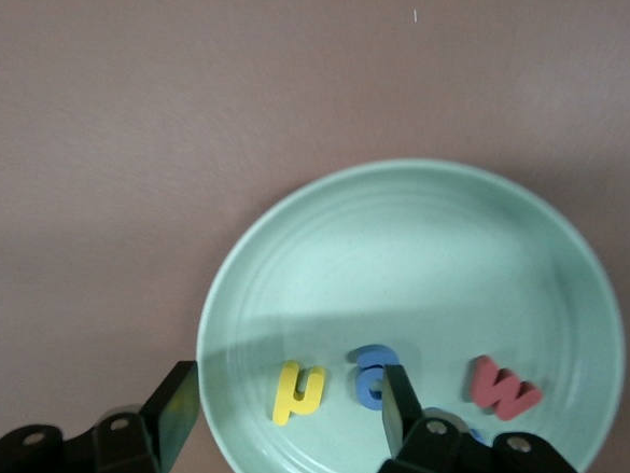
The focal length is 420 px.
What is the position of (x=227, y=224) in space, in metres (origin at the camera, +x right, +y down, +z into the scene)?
(-0.046, -0.006, 0.219)

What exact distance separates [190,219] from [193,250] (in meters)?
0.02

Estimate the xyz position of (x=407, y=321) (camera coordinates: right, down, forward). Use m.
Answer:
(0.048, 0.044, 0.217)

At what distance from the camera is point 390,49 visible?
20.1 cm

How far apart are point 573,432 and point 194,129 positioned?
252 mm

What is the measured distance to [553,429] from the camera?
22.0 cm

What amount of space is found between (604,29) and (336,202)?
0.15 meters

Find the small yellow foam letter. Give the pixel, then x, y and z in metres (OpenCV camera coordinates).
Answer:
[287, 393], at (-0.015, 0.082, 0.218)

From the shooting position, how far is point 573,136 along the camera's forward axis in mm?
203

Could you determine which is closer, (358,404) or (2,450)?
(2,450)

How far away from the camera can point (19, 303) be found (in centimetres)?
23.0

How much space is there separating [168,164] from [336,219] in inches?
3.58

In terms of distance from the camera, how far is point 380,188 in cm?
20.0

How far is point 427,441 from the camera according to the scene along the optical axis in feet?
0.35

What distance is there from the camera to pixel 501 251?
0.688 ft

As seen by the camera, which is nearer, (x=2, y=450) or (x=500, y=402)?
(x=2, y=450)

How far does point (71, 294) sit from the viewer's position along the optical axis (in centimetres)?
22.8
